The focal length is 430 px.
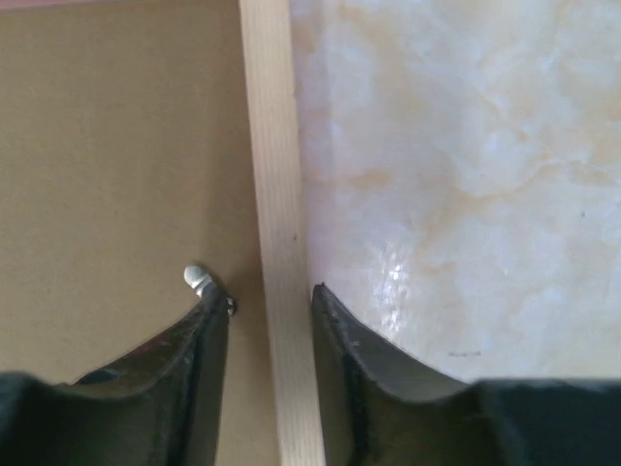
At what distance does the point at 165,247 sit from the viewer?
15.6cm

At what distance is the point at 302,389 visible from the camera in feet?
0.542

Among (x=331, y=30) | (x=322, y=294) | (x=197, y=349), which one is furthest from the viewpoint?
(x=331, y=30)

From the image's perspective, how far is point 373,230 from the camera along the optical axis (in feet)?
0.528

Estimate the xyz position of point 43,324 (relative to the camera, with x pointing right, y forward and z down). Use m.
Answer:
(-0.104, 0.158, 0.036)

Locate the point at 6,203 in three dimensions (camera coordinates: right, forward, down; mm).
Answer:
(-114, 151, -11)

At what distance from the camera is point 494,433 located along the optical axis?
0.032m

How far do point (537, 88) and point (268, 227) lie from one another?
0.110m

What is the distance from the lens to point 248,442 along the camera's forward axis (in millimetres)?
167

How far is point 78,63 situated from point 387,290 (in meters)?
0.140

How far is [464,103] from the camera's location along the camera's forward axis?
0.158 m

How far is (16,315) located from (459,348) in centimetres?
17.3

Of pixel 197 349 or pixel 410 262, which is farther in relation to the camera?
pixel 410 262

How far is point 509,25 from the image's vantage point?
156 millimetres

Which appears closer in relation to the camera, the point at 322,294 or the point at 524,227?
the point at 322,294

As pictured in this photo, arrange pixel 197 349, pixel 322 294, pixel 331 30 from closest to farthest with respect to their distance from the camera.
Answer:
pixel 197 349
pixel 322 294
pixel 331 30

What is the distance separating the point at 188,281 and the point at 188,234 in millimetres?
18

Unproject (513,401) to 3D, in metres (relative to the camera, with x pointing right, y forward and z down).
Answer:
(0.015, 0.033, 0.013)

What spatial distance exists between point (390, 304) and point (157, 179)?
0.099 m

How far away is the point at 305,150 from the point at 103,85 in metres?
0.076

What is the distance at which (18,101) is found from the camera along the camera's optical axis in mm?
146

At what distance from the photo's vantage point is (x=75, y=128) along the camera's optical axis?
149 mm

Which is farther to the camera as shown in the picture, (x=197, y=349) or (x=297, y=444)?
(x=297, y=444)
